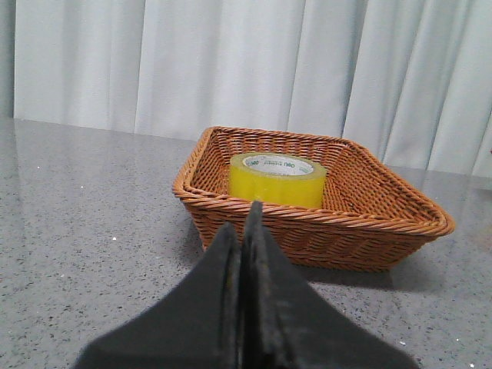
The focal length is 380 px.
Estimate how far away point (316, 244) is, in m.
0.319
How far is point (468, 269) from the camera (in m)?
0.382
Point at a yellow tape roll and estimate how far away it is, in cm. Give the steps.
Pixel: (279, 178)
Edge pixels: (230, 171), (323, 185)
Size in the image = sqrt((323 - 230)^2 + (185 - 171)^2) = 94 px
Real size: about 10.3 cm
Distance = focal length * real size / size in the image = 380 * 10.3 / 94 = 41.6 cm
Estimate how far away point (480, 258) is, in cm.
40.9
